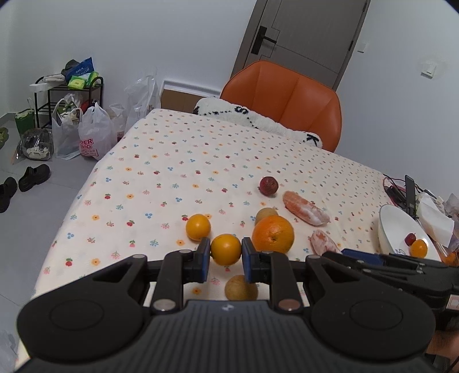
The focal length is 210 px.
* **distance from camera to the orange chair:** 0.767 m
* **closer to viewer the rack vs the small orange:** The small orange
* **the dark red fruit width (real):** 0.026 m
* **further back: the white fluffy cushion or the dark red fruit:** The white fluffy cushion
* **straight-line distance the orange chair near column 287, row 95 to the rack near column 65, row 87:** 1.578 m
